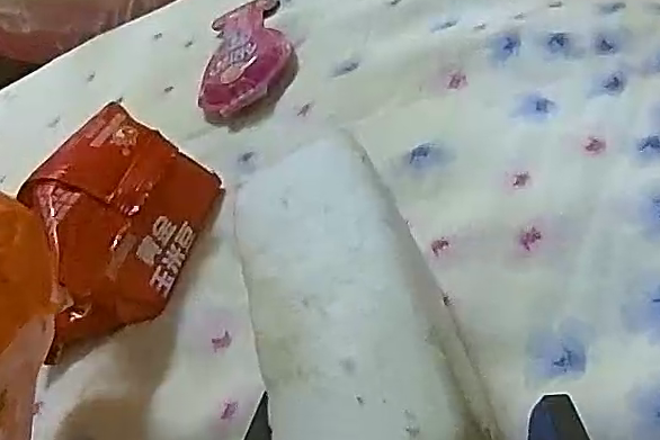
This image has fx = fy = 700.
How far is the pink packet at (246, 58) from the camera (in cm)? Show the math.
Actual size: about 4.0 cm
Endpoints: (200, 80), (287, 39)
Size in the image = sqrt((287 - 200)^2 + (80 - 39)^2) = 96 px
Depth = focal length * actual size / size in the image = 700 * 4.0 / 96 = 29.2 cm
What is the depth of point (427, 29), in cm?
25.4
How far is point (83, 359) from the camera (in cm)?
20.6
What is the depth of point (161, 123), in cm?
29.7
